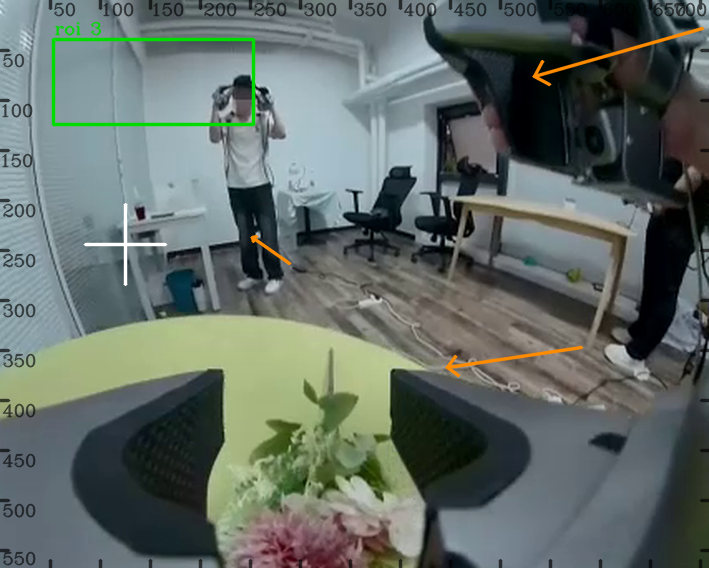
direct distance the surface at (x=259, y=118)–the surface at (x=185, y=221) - 2.9ft
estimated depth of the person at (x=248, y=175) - 5.1ft
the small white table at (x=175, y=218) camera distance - 4.2ft
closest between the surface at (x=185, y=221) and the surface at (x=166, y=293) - the surface at (x=185, y=221)
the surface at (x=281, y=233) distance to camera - 10.4ft
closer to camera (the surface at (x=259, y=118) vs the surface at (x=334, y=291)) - the surface at (x=259, y=118)
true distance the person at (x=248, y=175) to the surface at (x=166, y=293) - 3.7ft
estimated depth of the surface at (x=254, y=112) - 4.5ft
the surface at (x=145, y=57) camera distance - 4.8ft
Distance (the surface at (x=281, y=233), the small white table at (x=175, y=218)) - 6.3ft
